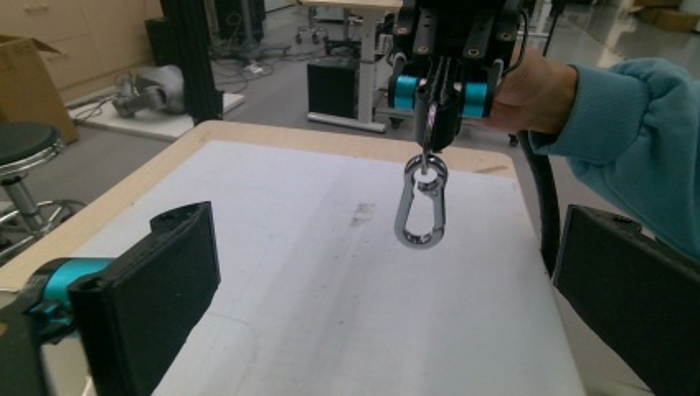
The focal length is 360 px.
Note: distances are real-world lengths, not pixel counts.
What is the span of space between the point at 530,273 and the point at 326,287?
0.223 m

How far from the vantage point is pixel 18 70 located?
1653 millimetres

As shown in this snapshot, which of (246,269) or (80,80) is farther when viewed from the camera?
(80,80)

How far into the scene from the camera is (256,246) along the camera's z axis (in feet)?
1.332

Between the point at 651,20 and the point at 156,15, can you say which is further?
the point at 651,20

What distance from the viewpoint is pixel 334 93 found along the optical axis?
7.410 feet

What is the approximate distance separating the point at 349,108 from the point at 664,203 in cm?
210.9

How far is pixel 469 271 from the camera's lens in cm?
38.7

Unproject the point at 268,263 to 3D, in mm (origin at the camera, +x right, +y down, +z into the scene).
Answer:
(-88, 70, 386)

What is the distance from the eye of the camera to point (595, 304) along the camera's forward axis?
7.9 cm

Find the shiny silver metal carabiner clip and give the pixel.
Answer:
(421,202)

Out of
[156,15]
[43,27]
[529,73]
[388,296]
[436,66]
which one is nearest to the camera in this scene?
[436,66]

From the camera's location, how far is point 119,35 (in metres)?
2.627

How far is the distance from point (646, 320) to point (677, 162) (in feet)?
0.841

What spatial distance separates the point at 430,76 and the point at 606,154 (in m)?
0.180

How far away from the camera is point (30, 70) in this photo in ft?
5.581

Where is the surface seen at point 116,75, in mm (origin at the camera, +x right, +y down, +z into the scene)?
(-1762, -928, 2678)

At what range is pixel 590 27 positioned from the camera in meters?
4.183
